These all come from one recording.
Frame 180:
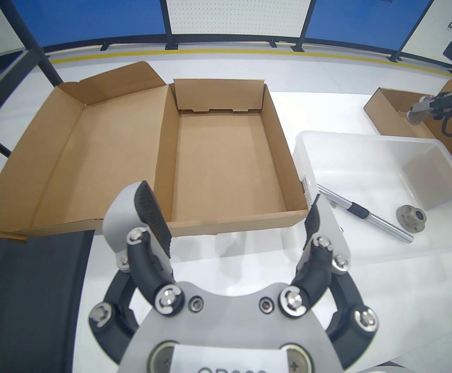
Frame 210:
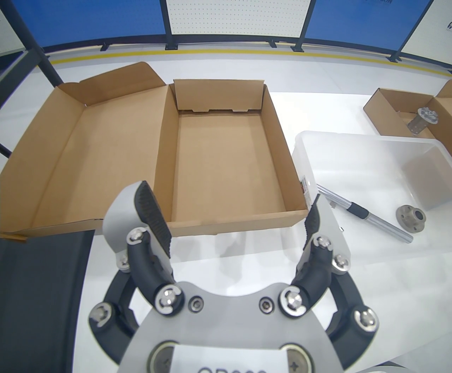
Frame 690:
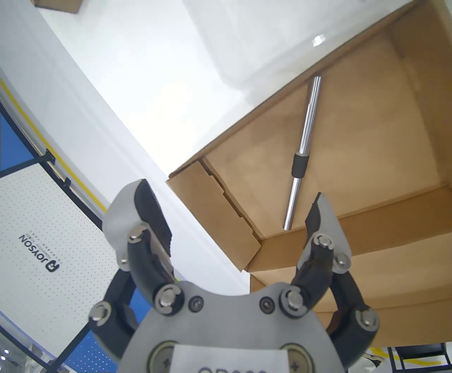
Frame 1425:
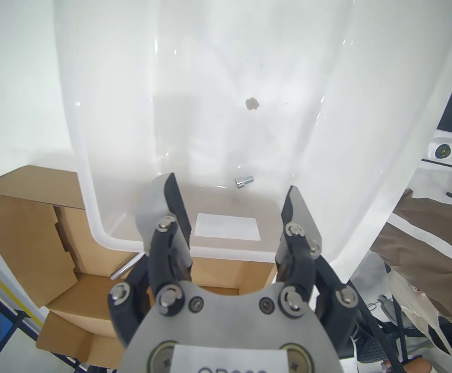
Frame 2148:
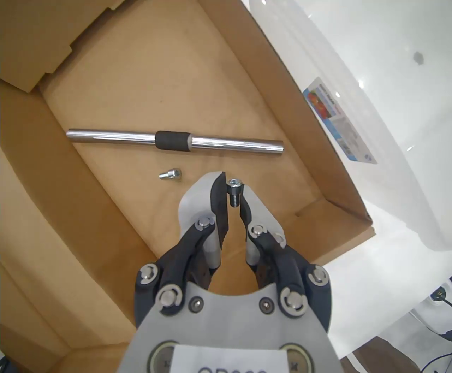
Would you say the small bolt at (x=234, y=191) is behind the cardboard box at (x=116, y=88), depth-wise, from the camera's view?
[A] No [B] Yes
[A] No

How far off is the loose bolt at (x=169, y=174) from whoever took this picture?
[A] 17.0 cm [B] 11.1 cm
[A] 17.0 cm

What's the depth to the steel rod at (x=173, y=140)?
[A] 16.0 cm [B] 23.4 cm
[A] 16.0 cm

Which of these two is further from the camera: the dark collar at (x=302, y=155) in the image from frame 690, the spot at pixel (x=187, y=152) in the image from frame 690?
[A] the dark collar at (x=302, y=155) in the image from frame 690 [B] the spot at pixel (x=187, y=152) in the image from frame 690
[B] the spot at pixel (x=187, y=152) in the image from frame 690

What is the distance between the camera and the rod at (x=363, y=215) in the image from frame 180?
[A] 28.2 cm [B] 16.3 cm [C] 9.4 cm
[A] 28.2 cm

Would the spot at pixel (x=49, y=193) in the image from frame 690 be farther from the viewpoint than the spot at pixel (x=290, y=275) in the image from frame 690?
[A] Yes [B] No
[A] Yes

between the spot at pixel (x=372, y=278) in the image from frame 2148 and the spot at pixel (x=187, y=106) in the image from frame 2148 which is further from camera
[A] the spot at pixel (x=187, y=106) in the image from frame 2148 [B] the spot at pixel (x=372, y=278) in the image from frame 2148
[B] the spot at pixel (x=372, y=278) in the image from frame 2148

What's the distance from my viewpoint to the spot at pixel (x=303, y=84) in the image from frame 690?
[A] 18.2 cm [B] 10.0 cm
[A] 18.2 cm

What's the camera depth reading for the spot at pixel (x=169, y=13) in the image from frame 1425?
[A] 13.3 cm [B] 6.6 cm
[A] 13.3 cm

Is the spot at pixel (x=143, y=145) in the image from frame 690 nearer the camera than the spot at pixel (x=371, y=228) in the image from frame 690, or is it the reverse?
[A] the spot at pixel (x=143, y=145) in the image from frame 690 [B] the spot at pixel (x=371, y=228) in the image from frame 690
[B] the spot at pixel (x=371, y=228) in the image from frame 690

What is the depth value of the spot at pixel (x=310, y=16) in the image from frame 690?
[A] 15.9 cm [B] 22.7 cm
[A] 15.9 cm

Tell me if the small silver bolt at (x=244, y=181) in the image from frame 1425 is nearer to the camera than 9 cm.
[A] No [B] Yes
[A] No

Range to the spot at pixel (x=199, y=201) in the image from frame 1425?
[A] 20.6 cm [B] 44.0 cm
[A] 20.6 cm

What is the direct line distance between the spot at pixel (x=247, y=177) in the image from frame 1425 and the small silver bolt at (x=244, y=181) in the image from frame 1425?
0.6 cm.

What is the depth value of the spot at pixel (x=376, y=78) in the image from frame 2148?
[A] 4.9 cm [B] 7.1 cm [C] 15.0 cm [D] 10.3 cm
[C] 15.0 cm

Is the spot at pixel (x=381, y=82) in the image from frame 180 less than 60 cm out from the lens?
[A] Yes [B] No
[B] No

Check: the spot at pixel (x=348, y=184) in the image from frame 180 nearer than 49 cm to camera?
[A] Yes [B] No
[A] Yes

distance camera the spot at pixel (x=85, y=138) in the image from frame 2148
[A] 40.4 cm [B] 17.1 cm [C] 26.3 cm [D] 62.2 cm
[B] 17.1 cm

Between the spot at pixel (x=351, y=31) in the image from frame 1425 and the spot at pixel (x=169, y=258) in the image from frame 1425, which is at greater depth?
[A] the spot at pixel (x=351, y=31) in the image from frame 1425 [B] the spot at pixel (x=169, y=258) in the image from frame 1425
[A] the spot at pixel (x=351, y=31) in the image from frame 1425

